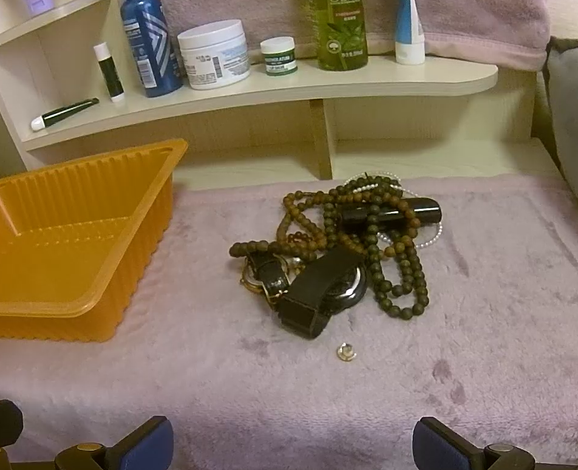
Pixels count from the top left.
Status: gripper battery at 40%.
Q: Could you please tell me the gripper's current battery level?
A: The gripper's battery is at 40%.
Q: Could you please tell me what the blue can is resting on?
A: The blue can is resting on the pale shelf at the back.
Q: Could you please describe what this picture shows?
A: The picture shows a tangle of beaded strands and dark items on a mauve plush cloth, with a yellow-orange bin to the left, a pale shelf of bottles and jars behind, and parts of a gripper at the bottom edge.
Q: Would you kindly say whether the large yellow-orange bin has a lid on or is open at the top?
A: The yellow-orange bin is open at the top.
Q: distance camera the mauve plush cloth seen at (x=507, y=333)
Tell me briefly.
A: Its depth is about 266 mm.
